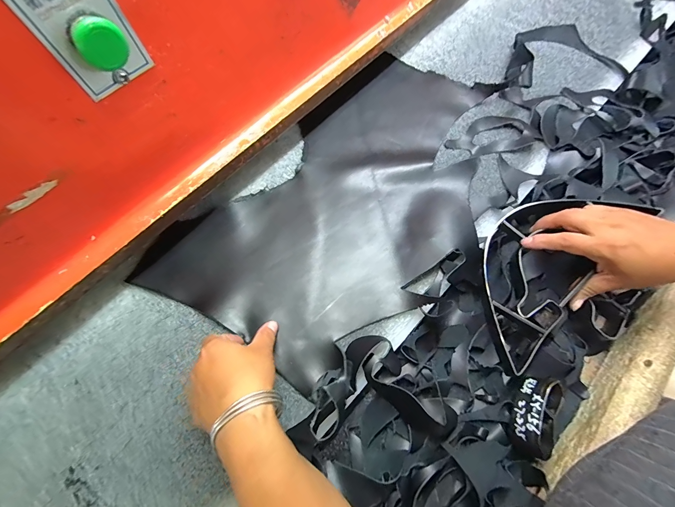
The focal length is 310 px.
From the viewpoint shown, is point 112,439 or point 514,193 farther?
point 514,193

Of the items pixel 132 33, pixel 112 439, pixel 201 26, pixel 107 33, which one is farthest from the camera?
pixel 112 439

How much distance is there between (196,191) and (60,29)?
0.601 ft

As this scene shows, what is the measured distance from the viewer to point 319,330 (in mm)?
373

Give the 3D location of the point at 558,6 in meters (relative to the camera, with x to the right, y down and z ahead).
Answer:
(0.427, -0.477, 0.591)

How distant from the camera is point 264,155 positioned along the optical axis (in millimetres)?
471

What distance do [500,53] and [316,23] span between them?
367 millimetres

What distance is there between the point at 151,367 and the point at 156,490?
4.83 inches

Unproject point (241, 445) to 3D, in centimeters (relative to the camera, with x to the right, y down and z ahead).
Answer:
(-7.4, 14.7, 23.6)

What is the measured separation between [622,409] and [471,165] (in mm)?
340

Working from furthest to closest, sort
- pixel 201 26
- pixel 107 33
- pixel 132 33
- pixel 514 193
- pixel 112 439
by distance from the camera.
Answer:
pixel 514 193 → pixel 112 439 → pixel 201 26 → pixel 132 33 → pixel 107 33

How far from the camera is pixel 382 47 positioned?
48.0cm

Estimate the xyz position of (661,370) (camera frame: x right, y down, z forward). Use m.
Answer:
(0.352, 0.127, 0.333)

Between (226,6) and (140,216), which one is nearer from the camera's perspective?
(226,6)

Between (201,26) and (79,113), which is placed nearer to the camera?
(79,113)

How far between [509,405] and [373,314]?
176 millimetres

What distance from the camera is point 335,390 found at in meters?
0.296

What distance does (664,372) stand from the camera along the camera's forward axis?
332mm

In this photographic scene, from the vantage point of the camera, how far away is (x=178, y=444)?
332 mm

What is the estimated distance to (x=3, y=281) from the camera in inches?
11.63

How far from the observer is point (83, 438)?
0.333m

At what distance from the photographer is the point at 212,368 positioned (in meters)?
0.283

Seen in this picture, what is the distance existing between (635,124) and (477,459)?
0.552 meters
